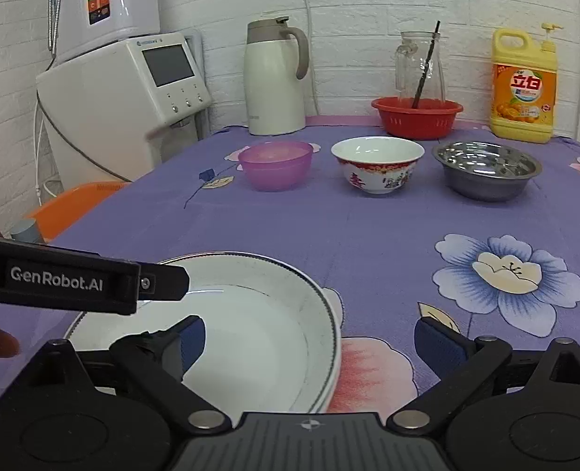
point column 428, row 281 z distance from camera ... 257mm
est. distance point column 428, row 281 to point column 241, row 310 ... 144mm
farthest of point column 241, row 310 and point column 138, row 35 ... Point column 138, row 35
direct distance point column 492, row 310–point column 275, row 198 ... 282mm
measured depth of point column 50, row 234 ... 703mm
direct distance point column 138, row 35–point column 50, row 234 ... 509mm
